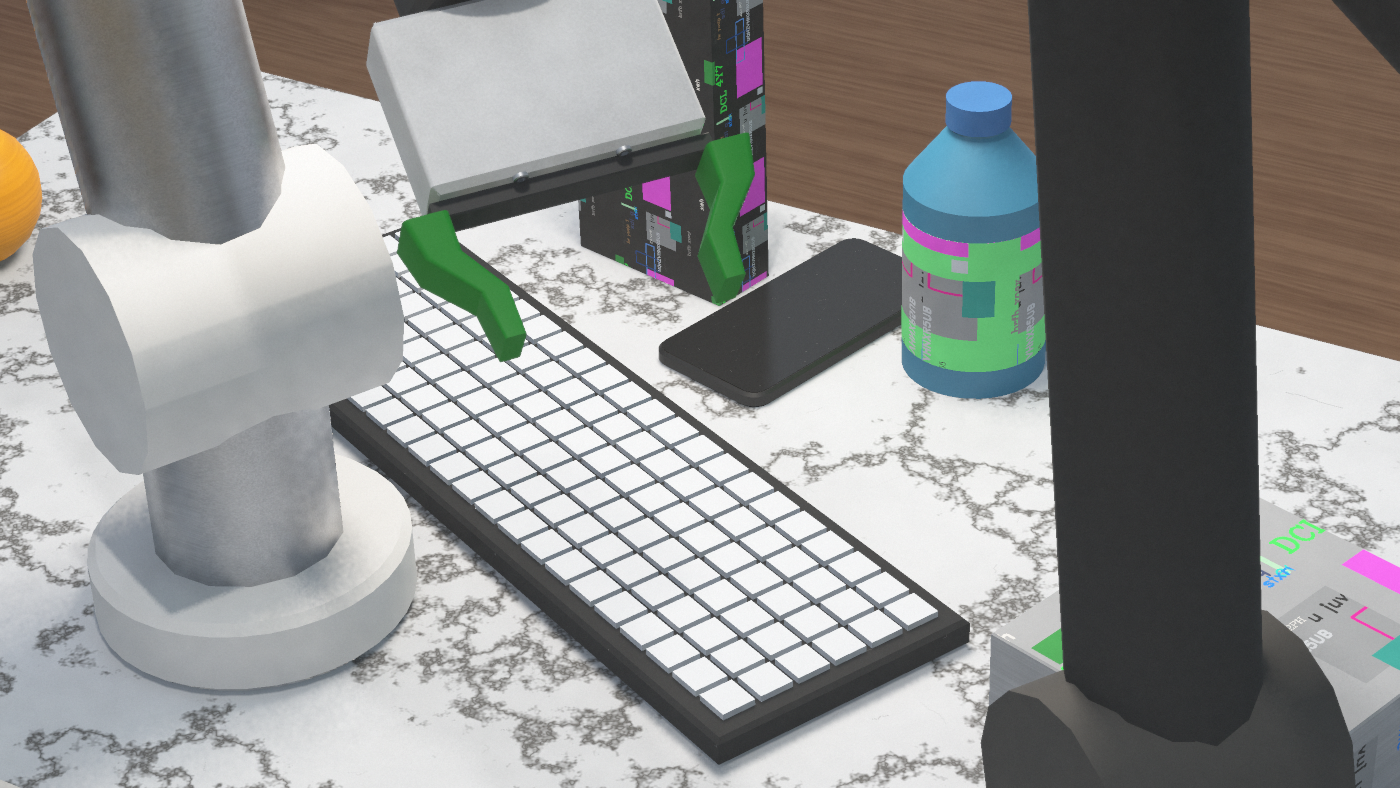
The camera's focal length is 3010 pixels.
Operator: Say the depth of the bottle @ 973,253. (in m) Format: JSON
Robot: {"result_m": 1.38}
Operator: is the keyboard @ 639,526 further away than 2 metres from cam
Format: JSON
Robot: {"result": false}
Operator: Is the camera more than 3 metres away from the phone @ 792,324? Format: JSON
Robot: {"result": false}
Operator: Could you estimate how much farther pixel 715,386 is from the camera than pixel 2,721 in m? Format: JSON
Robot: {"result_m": 0.19}
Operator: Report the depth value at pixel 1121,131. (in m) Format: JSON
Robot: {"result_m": 0.87}
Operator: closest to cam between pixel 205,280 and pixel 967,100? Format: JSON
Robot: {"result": "pixel 205,280"}
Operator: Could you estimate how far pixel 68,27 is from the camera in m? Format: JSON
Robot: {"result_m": 1.16}
